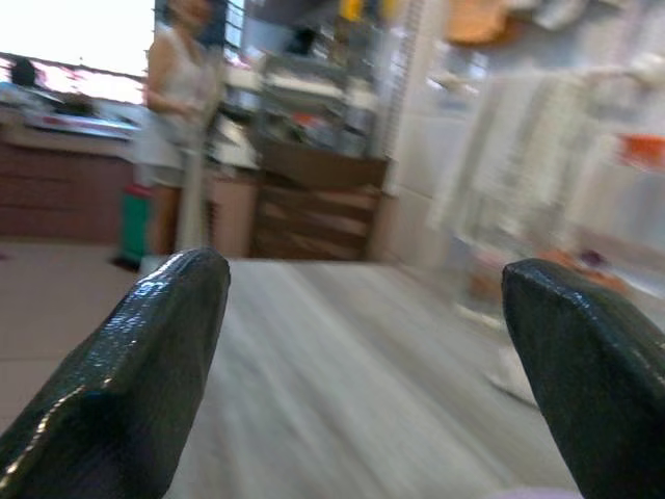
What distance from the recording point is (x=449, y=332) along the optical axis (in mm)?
455

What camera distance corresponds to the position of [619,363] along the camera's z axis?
0.201ft

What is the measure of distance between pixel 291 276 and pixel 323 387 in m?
0.224

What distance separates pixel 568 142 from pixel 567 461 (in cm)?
77.7

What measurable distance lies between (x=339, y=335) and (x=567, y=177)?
1.810 ft

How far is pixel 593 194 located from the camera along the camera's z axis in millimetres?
657

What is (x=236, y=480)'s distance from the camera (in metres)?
0.231

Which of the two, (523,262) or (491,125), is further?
(491,125)

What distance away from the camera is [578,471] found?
7.2 centimetres

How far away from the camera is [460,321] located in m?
0.483

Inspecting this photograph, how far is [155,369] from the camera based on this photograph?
0.063m

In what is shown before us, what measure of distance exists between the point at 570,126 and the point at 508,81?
0.183 m

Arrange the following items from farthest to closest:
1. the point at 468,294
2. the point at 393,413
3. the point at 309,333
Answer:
the point at 468,294
the point at 309,333
the point at 393,413

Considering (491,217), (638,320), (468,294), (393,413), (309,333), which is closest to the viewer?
(638,320)

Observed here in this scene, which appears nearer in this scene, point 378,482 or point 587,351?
point 587,351

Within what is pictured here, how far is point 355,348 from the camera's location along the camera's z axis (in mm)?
389

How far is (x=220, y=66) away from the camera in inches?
42.89

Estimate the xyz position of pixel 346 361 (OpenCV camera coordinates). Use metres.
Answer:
(0.011, 0.103, 0.365)

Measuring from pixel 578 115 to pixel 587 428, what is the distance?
2.587ft

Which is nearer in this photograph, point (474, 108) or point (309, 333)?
point (309, 333)

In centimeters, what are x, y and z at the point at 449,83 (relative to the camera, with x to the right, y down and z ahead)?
(30.3, -41.8, 110.5)

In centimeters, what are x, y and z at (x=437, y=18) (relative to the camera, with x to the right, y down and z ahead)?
(28.5, -61.6, 115.3)

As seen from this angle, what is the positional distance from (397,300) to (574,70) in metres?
0.587
